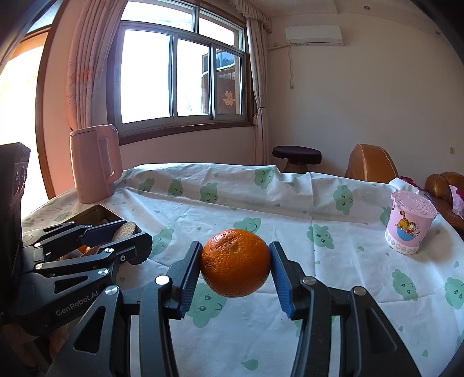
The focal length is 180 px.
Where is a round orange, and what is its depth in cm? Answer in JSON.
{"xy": [235, 262], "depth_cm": 9.5}
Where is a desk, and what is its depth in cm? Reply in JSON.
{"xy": [304, 209], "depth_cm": 32.5}
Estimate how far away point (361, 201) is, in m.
0.296
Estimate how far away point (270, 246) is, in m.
0.113
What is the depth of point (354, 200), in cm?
30.0
